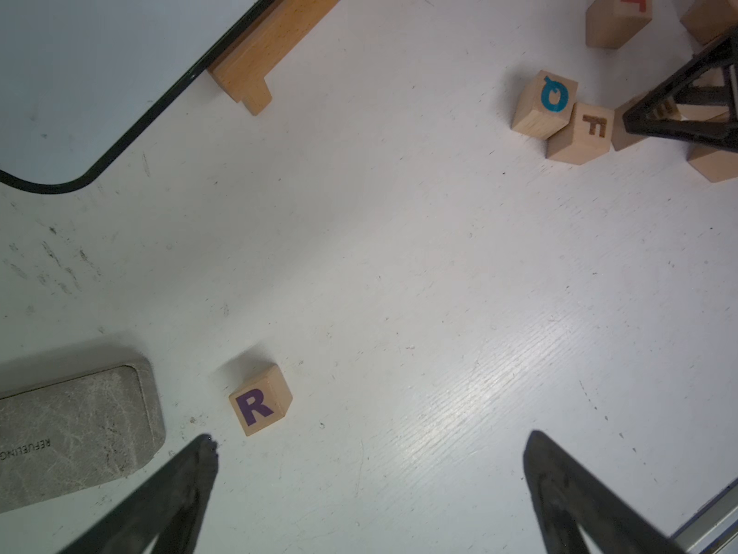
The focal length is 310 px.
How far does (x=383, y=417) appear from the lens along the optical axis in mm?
245

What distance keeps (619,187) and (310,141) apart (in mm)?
254

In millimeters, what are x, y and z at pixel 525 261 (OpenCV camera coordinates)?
(127, -12, 249)

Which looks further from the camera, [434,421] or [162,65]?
[434,421]

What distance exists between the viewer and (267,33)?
0.182 metres

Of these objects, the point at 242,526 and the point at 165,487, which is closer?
the point at 165,487

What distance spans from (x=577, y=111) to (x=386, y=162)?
14.1 centimetres

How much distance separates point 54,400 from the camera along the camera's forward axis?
20.4 centimetres

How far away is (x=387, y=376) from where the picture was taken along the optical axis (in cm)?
24.5

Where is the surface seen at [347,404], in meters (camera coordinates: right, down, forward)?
(-0.017, 0.093, 0.244)

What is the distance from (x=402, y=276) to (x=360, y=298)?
0.037 m

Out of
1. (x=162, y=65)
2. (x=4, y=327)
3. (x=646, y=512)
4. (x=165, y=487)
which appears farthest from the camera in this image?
(x=646, y=512)

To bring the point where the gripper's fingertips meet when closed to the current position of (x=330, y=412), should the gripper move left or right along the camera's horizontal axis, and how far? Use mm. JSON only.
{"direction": "left", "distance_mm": 31}

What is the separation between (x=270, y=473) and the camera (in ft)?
0.792

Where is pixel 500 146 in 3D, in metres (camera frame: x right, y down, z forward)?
(0.106, -0.098, 0.248)

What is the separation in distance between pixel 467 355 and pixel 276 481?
0.570 ft

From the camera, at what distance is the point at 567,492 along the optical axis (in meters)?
0.075

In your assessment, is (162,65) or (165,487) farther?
(162,65)

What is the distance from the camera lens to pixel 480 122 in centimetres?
24.7

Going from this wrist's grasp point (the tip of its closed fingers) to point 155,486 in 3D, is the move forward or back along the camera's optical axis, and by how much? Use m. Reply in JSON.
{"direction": "back", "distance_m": 0.022}

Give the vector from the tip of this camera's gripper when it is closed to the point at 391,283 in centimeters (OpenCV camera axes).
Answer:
(1.6, -4.4, 14.9)

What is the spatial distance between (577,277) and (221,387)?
0.294 meters

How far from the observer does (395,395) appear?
24.5 cm

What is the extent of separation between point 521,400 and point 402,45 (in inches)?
11.13

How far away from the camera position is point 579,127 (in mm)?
220

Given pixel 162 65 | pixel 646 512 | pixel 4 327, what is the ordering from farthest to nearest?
pixel 646 512 > pixel 4 327 > pixel 162 65

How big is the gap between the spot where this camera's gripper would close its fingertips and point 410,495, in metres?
0.190
